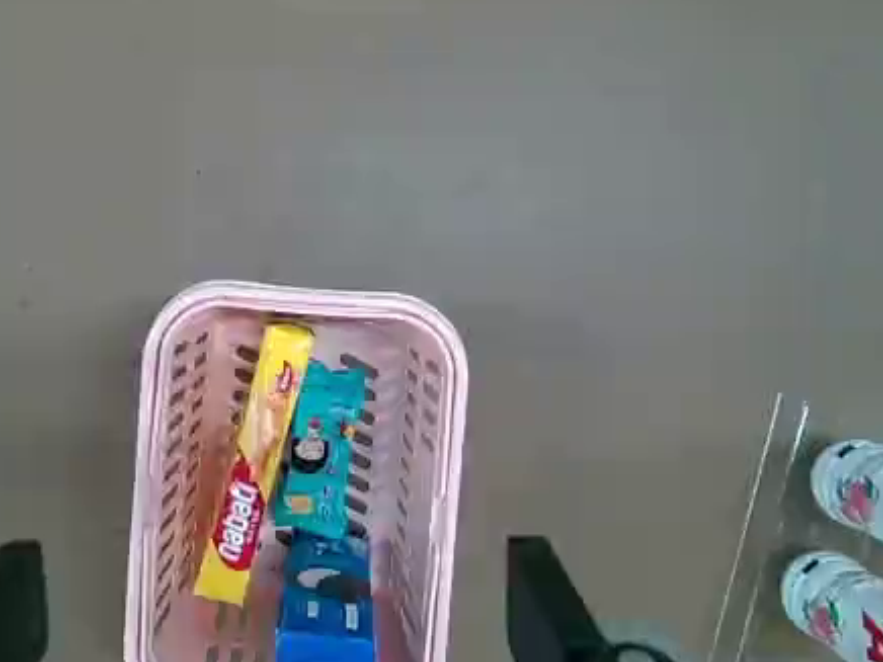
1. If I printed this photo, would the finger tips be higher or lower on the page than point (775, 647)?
higher
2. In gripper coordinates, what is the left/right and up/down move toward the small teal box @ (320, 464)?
right by 0.2 cm; down by 14.5 cm
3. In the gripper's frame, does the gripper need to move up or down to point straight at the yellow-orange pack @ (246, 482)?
down
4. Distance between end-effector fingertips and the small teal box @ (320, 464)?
44.9 cm
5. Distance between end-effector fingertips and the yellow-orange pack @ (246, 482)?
39.2 cm
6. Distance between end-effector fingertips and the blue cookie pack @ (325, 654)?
34.4 cm
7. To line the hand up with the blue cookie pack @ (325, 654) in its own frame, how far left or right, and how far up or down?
right by 0.6 cm; down by 20.5 cm
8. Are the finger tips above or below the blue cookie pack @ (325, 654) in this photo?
above
